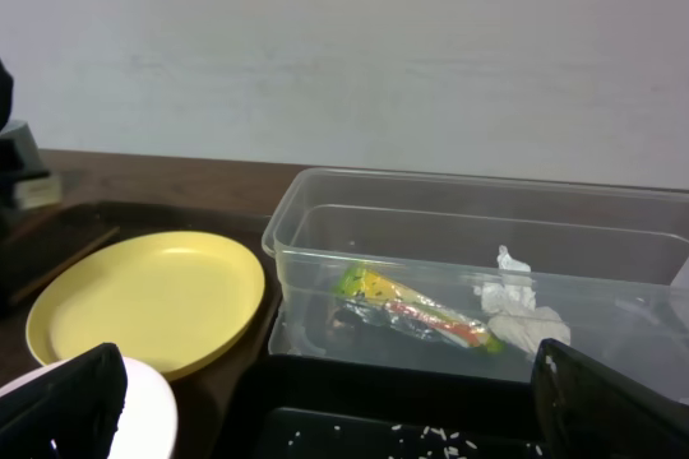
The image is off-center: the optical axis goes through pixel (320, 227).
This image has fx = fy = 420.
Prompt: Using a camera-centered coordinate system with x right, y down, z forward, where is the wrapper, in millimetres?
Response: (46, 53, 282)

